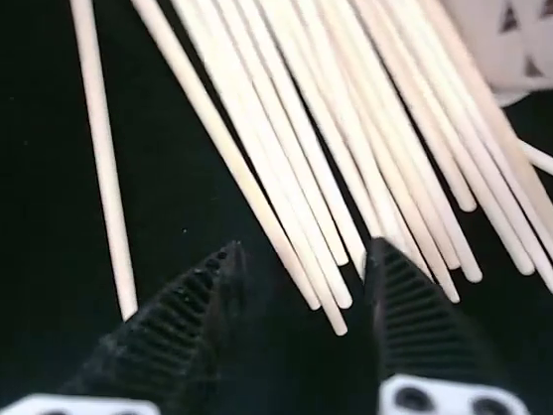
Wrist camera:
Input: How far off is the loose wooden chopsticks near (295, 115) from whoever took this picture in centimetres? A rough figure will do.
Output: 15 cm.
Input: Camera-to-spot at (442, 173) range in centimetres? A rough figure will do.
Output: 16 cm.
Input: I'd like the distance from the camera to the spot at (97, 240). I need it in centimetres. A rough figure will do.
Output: 15 cm.
